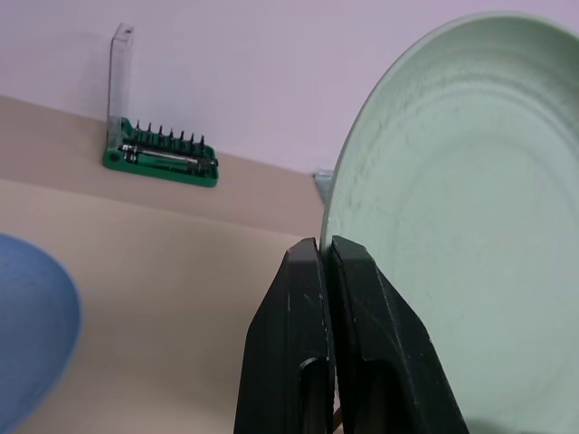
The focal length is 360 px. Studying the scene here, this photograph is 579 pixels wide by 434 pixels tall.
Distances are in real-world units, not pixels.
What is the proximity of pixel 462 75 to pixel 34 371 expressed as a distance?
29.5cm

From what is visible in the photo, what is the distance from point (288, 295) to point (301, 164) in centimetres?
61.0

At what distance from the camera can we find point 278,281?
0.08 m

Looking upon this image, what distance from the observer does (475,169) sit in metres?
0.14

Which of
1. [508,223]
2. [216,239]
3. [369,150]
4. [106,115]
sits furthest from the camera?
[106,115]

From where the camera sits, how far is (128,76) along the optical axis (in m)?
0.51

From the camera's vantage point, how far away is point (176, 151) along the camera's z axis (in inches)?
20.62

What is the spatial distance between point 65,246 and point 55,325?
0.09 m

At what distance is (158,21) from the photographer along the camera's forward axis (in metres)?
0.47

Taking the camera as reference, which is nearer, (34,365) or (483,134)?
(483,134)

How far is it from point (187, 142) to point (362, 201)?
487mm

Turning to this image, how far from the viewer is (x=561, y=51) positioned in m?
0.15

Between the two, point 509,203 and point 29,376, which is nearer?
point 509,203

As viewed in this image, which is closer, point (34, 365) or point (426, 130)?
point (426, 130)

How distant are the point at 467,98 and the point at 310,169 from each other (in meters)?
0.54

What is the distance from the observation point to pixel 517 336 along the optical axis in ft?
0.49

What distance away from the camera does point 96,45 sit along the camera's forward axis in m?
0.48

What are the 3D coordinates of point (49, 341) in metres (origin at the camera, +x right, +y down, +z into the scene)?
(-0.169, 0.086, 0.249)

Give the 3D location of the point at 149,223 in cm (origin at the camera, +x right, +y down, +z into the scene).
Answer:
(-15.7, 0.5, 40.1)

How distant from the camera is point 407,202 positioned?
0.422ft

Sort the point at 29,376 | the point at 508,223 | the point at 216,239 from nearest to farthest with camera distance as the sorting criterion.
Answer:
the point at 508,223 → the point at 29,376 → the point at 216,239

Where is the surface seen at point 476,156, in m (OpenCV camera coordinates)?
(0.075, -0.025, 0.143)
